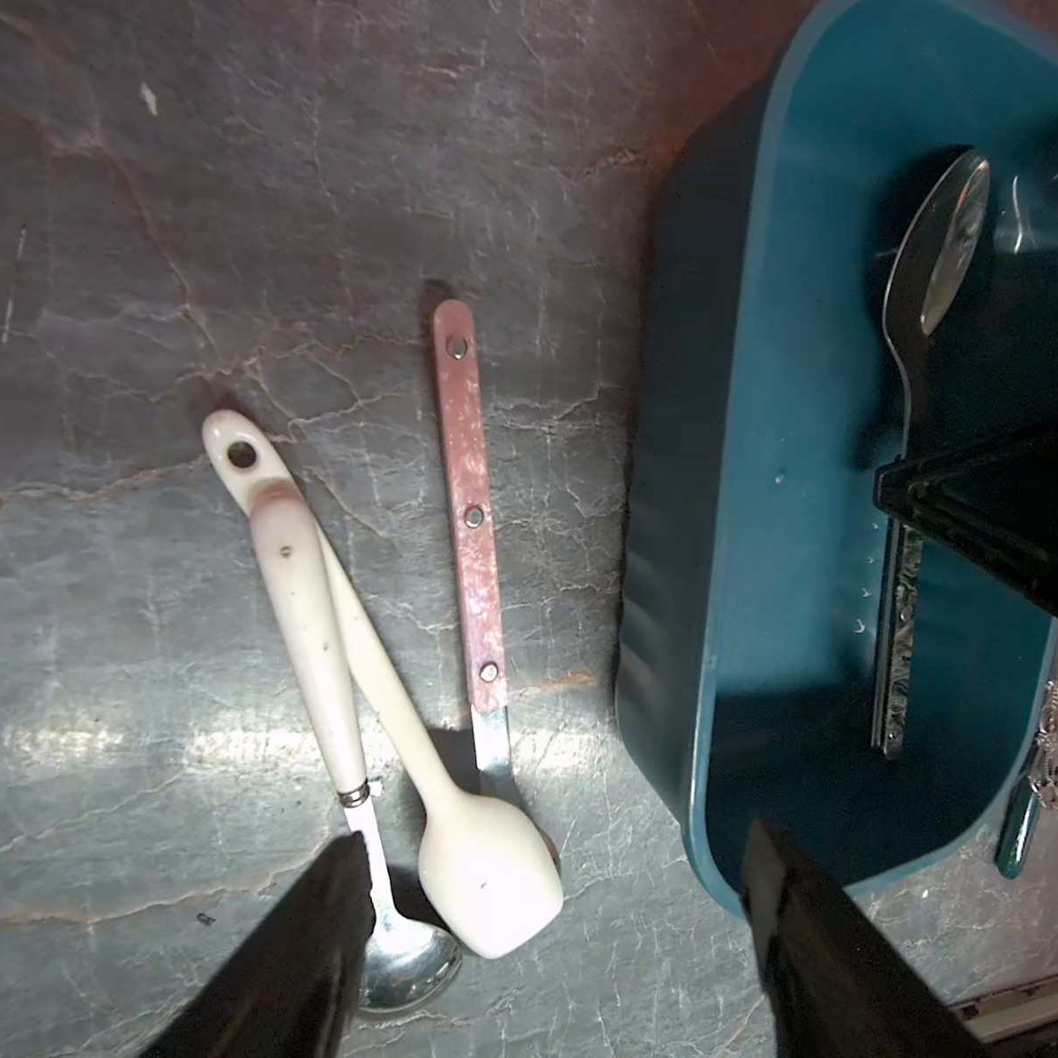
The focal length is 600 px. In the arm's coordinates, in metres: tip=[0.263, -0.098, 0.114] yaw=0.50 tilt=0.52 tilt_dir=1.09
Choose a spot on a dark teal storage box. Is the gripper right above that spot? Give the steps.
Dark teal storage box: pixel (800, 178)
Where the gripper would land: (423, 638)
Gap right in the picture ≈ 0.139 m
Gap up in the picture ≈ 0.140 m
Picture right, in the arm's axes = (cos(yaw), sin(yaw)) = (cos(0.50), sin(0.50)) = (0.878, 0.479)
Picture up, in the arm's axes = (-sin(yaw), cos(yaw)) = (-0.479, 0.878)
Move = gap right × picture right + gap up × picture up = 0.139 × (0.878, 0.479) + 0.140 × (-0.479, 0.878) = (0.055, 0.190) m
New position = tip + move = (0.263, -0.098) + (0.055, 0.190) = (0.318, 0.092) m
Distance to move = √(0.055² + 0.190²) = 0.198 m
Lined up (within 0.02 m)? 0.198 ≥ 0.02, so no
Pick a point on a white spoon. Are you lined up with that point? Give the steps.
White spoon: pixel (489, 872)
Where the gripper would land: (423, 638)
Gap right in the picture ≈ 0.012 m
Gap up in the picture ≈ -0.064 m
Picture right, in the arm's axes = (cos(yaw), sin(yaw)) = (cos(0.50), sin(0.50)) = (0.878, 0.479)
Picture up, in the arm's axes = (-sin(yaw), cos(yaw)) = (-0.479, 0.878)
Move = gap right × picture right + gap up × picture up = 0.012 × (0.878, 0.479) + (-0.064) × (-0.479, 0.878) = (0.041, -0.050) m
New position = tip + move = (0.263, -0.098) + (0.041, -0.050) = (0.304, -0.148) m
Distance to move = √(0.041² + (-0.050)²) = 0.065 m
Lined up (within 0.02 m)? 0.065 ≥ 0.02, so no
